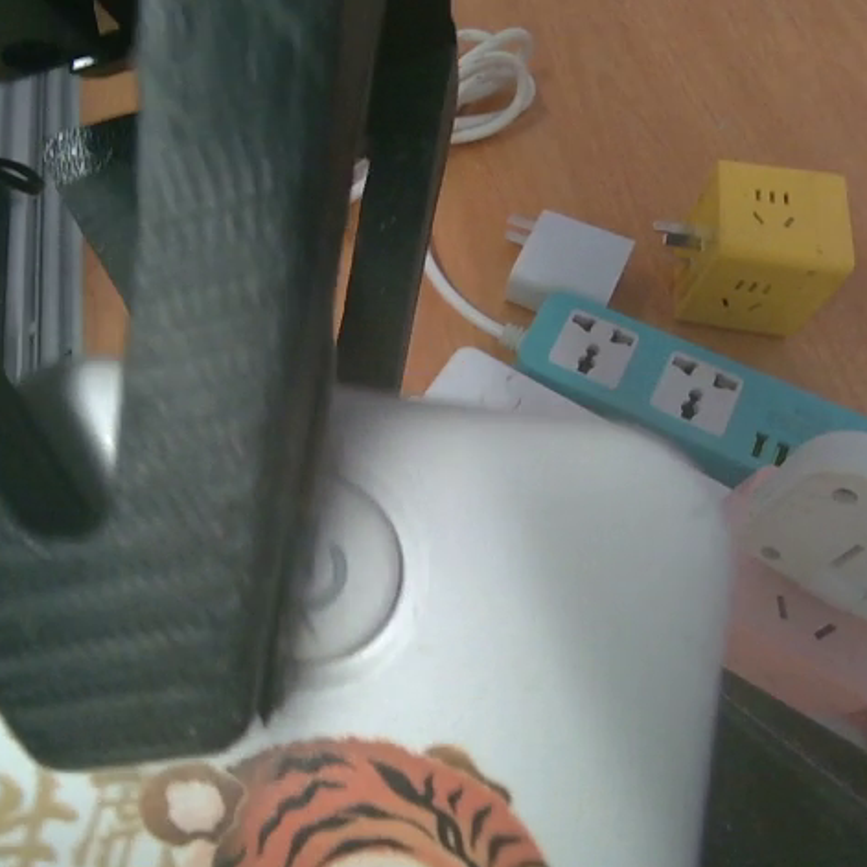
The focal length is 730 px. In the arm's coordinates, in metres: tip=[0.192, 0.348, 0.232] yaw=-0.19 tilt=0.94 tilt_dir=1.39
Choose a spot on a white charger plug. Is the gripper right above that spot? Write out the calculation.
White charger plug: pixel (571, 254)
Going straight down, the gripper lands at: (343, 685)
Gap right in the image ≈ 0.111 m
Gap up in the image ≈ 0.235 m
Image right, in the arm's axes = (cos(yaw), sin(yaw)) = (cos(-0.19), sin(-0.19)) = (0.982, -0.189)
Image up, in the arm's axes = (-sin(yaw), cos(yaw)) = (0.189, 0.982)
Move = gap right * image right + gap up * image up = 0.111 * (0.982, -0.189) + 0.235 * (0.189, 0.982) = (0.153, 0.210) m
Goal = tip + move = (0.192, 0.348) + (0.153, 0.210) = (0.345, 0.558) m
Length of the move = sqrt(0.153^2 + 0.210^2) = 0.260 m
Lined up (within 0.02 m)? 0.260 >= 0.02, so no
